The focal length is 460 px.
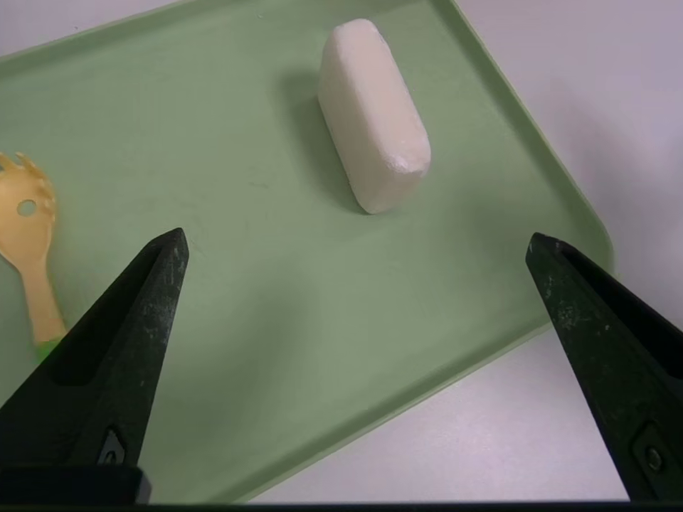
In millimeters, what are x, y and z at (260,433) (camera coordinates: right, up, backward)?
(-40, -88, -224)

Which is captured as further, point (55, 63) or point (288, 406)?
point (55, 63)

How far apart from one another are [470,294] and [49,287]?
0.723 feet

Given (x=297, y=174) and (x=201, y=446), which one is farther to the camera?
(x=297, y=174)

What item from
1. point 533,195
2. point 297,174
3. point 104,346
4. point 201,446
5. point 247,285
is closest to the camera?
point 104,346

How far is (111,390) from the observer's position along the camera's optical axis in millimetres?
74

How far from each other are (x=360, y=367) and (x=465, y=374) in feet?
0.184

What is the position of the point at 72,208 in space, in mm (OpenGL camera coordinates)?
(-145, 26, -240)

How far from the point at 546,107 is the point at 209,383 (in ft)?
0.895

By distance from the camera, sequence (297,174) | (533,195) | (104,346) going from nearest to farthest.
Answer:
(104,346)
(297,174)
(533,195)

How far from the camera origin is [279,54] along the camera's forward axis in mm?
287

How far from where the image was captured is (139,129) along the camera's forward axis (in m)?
0.259

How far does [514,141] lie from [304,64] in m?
0.142

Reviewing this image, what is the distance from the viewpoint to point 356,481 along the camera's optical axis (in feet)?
0.742

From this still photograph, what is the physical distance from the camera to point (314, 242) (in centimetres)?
25.6

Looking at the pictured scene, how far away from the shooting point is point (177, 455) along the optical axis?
21.5 cm

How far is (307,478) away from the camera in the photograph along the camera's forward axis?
223mm

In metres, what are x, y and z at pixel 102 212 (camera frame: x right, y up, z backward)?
(-0.129, 0.023, -0.242)

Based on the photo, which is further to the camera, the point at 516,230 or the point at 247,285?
the point at 516,230

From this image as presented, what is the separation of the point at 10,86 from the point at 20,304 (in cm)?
12.9

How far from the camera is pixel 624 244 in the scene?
0.288 meters

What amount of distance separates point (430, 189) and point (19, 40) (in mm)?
264

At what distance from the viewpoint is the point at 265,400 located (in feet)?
0.751
